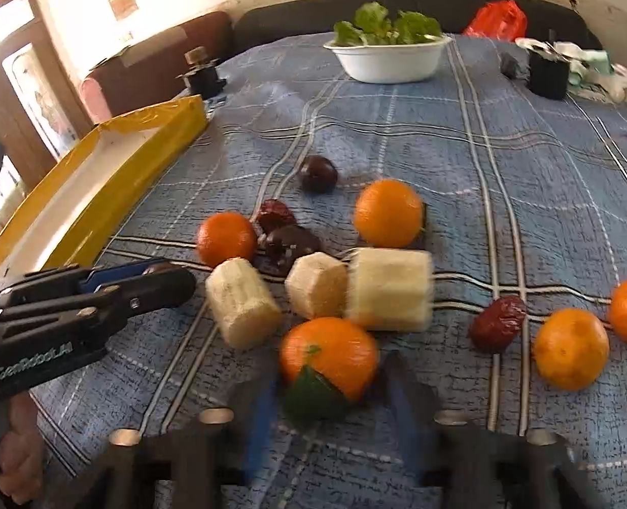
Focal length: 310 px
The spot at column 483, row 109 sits 24.8 centimetres from the camera.
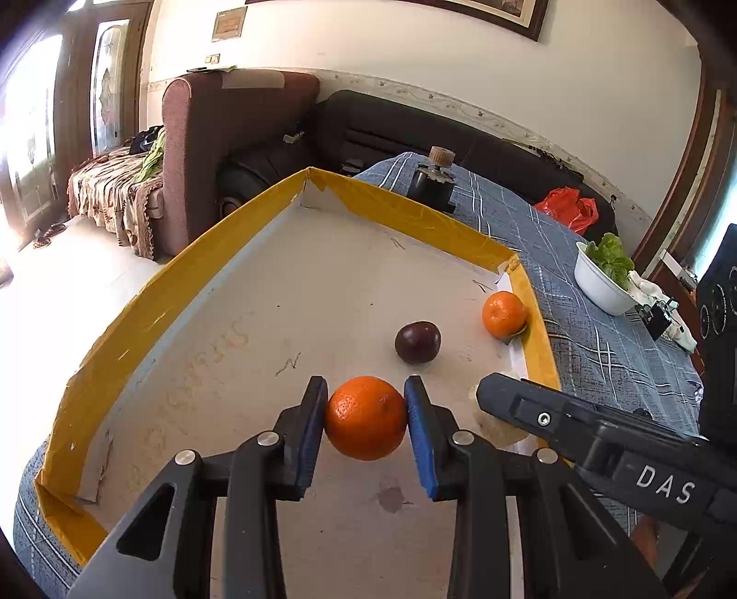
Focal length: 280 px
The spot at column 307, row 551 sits 8.6 centimetres from the camera.
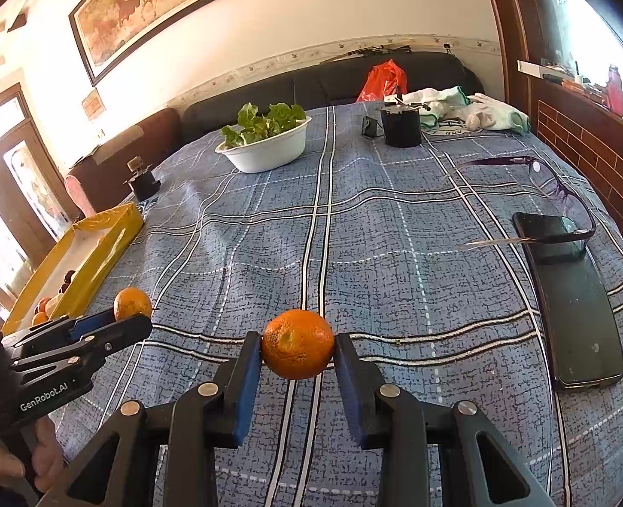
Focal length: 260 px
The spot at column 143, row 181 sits 46.6 centimetres from the camera.
